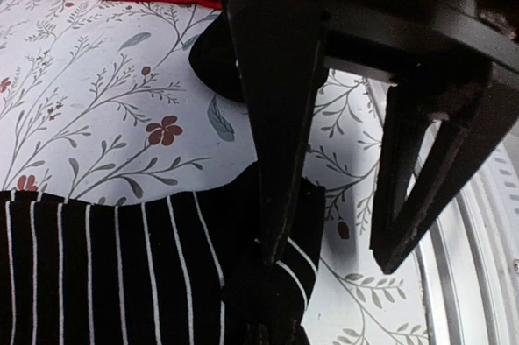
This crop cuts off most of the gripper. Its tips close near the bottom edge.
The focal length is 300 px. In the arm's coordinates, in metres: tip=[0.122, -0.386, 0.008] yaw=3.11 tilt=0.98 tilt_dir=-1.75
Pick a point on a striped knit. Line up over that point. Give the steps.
Striped knit: pixel (113, 311)
Where the gripper would land: (276, 337)
Gap right in the image ≈ -0.057 m
Gap up in the image ≈ 0.004 m
Image right, in the arm's axes = (cos(yaw), sin(yaw)) = (cos(3.11), sin(3.11)) = (-1.000, 0.032)
Image up, in the arm's axes = (-sin(yaw), cos(yaw)) = (-0.032, -1.000)
Move = gap right × image right + gap up × image up = -0.057 × (-1.000, 0.032) + 0.004 × (-0.032, -1.000) = (0.057, -0.006) m
Goal = tip + move = (0.122, -0.386) + (0.057, -0.006) = (0.179, -0.392) m
Distance to move = √(0.057² + (-0.006)²) = 0.057 m
Already lined up (within 0.02 m)? 0.057 ≥ 0.02, so no
